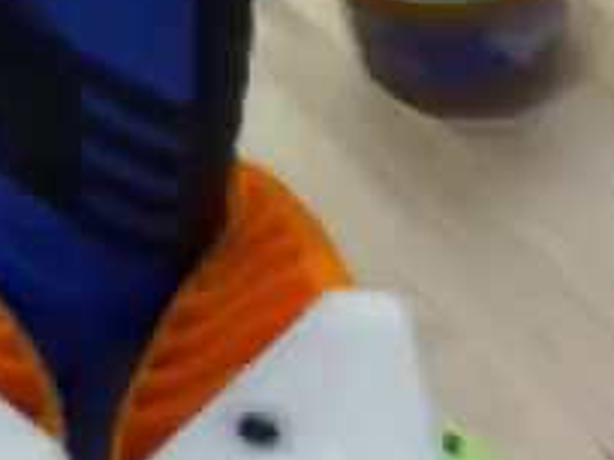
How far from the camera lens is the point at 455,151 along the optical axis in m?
0.662

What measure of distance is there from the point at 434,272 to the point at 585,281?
2.89 inches

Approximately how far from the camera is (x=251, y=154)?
0.675 meters

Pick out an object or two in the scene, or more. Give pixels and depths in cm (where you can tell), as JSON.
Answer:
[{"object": "orange bucket", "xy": [462, 49], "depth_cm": 63.9}, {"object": "blue screwdriver", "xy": [82, 22]}]

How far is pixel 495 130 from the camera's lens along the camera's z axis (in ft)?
2.194

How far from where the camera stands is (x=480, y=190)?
645 millimetres

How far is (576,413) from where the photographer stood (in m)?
0.565

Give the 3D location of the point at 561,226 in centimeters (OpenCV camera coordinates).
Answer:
(13.2, -0.4, 62.7)

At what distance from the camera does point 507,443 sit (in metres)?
0.558

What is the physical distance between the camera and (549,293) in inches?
23.79

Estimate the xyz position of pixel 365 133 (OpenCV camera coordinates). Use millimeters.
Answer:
(34, -58, 676)

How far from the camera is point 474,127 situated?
26.44 inches
